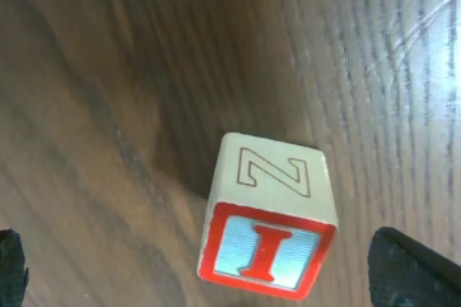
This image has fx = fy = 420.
To aim the arm at the block at <269, 226>, jog it 19 mm to the right and 5 mm up.
The forward offset of the block at <269, 226> from the gripper's fingertips along the approach axis is 6 mm.
